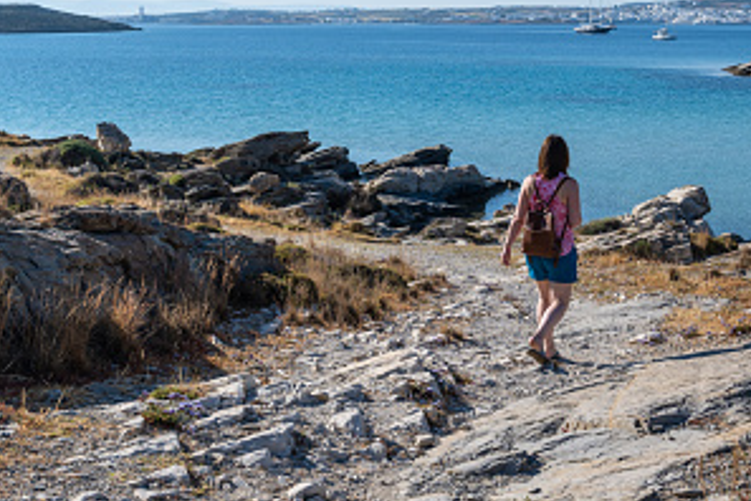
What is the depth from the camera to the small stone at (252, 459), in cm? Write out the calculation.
Edge pixels: (235, 460), (274, 457)
Physical size across the line of sight ≈ 28.7 cm
Size in pixels = √((274 − 235)² + (460 − 457)²) = 39 px
Focal length ≈ 920 px
Depth = focal length × physical size ÷ size in pixels = 920 × 28.7 ÷ 39 = 677.0 cm
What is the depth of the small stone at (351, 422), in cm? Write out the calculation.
Edge pixels: (328, 423), (368, 423)
Physical size across the line of sight ≈ 33.2 cm
Size in pixels = 368 − 328 = 40 px
Depth = focal length × physical size ÷ size in pixels = 920 × 33.2 ÷ 40 = 763.6 cm
